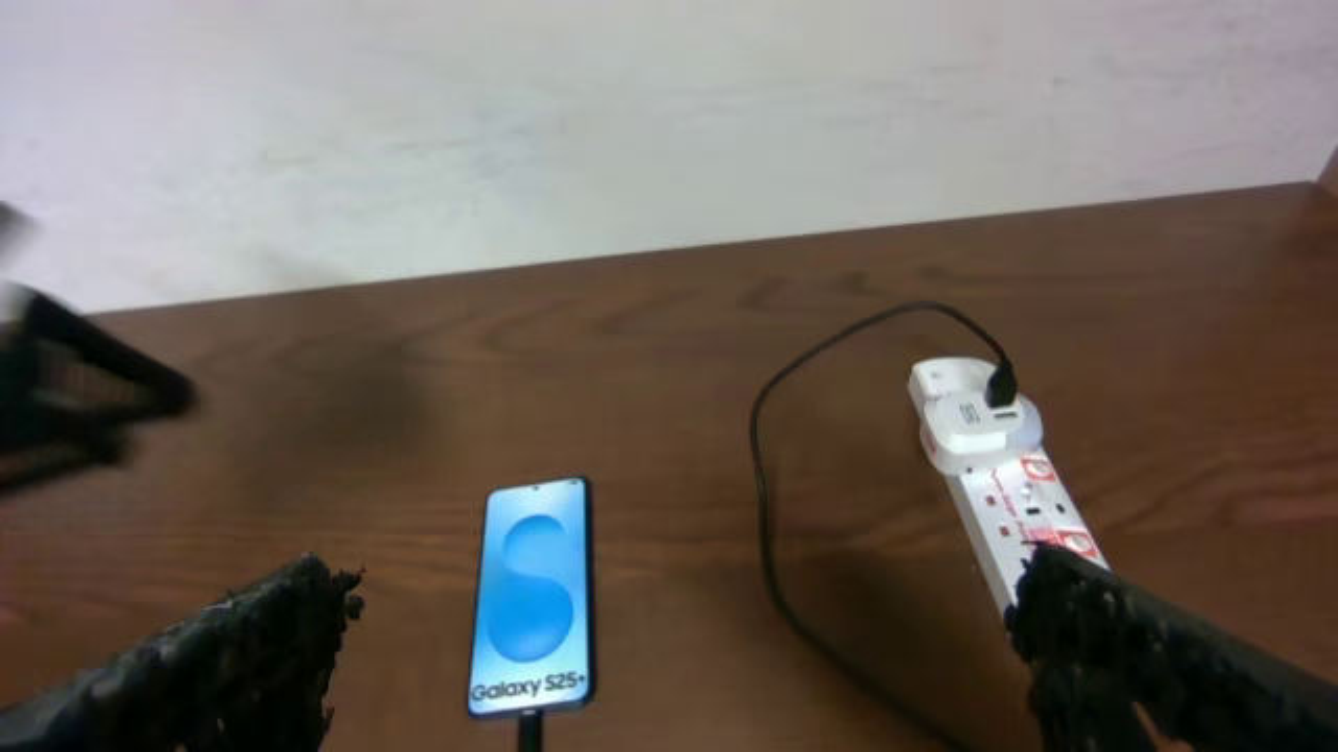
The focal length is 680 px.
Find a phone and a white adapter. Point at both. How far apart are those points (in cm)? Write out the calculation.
Phone: at (532, 667), depth ~ 40.4 cm
White adapter: at (977, 437), depth ~ 41.9 cm
Offset in the image plane ~ 30.5 cm
Depth offset = 41.9 - 40.4 = 1.5 cm
Straight-line distance = sqrt(offset in the image plane**2 + depth offset**2) = sqrt(30.5**2 + 1.5**2) = 30.5 cm
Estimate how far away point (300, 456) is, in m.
0.55
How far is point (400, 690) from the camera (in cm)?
41.1
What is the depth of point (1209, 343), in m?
0.52
